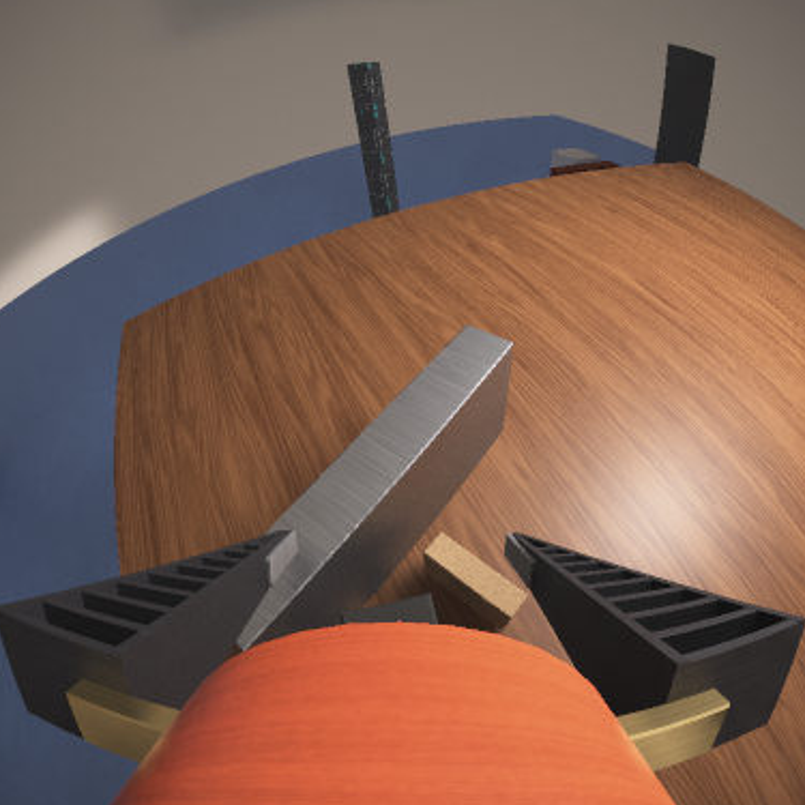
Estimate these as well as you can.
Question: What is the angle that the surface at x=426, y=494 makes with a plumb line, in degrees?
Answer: 0

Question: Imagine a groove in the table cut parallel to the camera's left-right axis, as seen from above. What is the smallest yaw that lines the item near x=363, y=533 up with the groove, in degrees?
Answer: 52

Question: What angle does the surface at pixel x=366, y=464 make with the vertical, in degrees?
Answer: 90

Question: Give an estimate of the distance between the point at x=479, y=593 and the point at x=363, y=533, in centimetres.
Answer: 7

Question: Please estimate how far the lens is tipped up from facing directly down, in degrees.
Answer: 41

